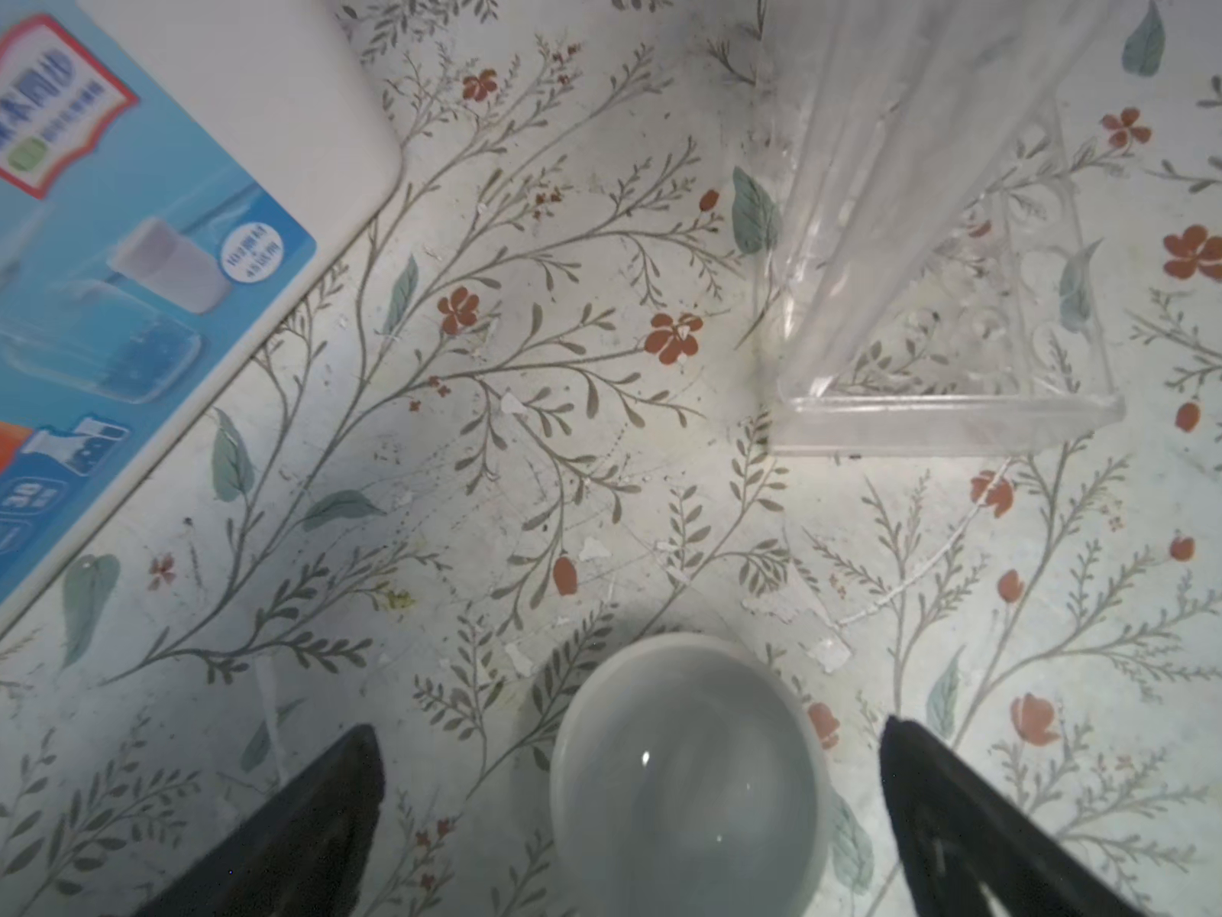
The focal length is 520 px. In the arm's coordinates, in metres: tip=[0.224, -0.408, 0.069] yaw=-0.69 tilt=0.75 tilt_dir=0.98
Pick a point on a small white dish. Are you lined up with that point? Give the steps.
Small white dish: at (689, 785)
Spot straight below the gripper: (644, 707)
Error right in the image ≈ 0.012 m
Error up in the image ≈ -0.016 m
Image right, in the arm's axes = (cos(yaw), sin(yaw)) = (cos(-0.69), sin(-0.69)) = (0.771, -0.637)
Image up, in the arm's axes = (-sin(yaw), cos(yaw)) = (0.637, 0.771)
Move = error right × image right + error up × image up = 0.012 × (0.771, -0.637) + (-0.016) × (0.637, 0.771) = (-0.001, -0.020) m
New position = tip + move = (0.224, -0.408) + (-0.001, -0.020) = (0.223, -0.428) m
Length of the move = √((-0.001)² + (-0.020)²) = 0.02002 m
Lined up (within 0.02 m)? 0.02002 ≥ 0.02, so no
